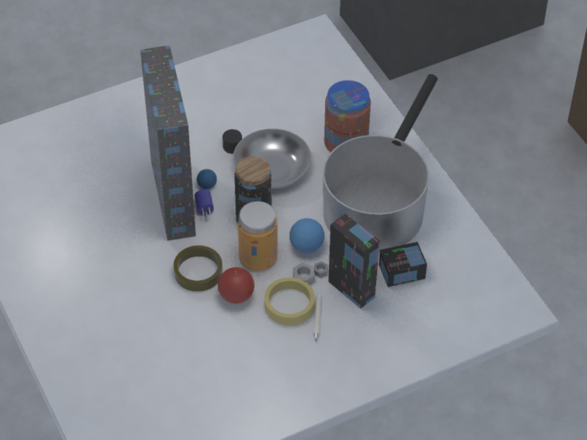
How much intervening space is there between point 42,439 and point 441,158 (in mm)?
1359

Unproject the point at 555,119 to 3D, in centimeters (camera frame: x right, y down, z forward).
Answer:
(74.2, -28.5, 435.9)

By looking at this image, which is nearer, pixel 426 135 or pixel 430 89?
pixel 430 89

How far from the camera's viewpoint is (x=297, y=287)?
2.86 meters

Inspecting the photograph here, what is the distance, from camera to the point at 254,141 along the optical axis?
10.086ft

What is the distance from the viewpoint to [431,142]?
429.8 cm

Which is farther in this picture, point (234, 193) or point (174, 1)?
point (174, 1)

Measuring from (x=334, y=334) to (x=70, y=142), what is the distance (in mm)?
703

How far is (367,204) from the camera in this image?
299.3 cm

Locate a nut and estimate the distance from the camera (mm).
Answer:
[304,270], 2882 mm

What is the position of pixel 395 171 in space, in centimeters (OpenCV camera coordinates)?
(19.9, -9.6, 301.5)

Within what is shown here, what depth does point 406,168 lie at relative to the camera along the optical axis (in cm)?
298.9

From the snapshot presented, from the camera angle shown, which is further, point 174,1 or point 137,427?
point 174,1

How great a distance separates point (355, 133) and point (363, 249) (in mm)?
383

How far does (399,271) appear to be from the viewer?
9.318 ft

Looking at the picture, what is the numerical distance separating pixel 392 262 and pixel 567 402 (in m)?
1.09

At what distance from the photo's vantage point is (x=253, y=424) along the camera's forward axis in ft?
8.78

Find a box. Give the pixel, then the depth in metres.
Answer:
(353, 260), 2.755 metres

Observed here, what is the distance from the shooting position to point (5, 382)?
148.67 inches
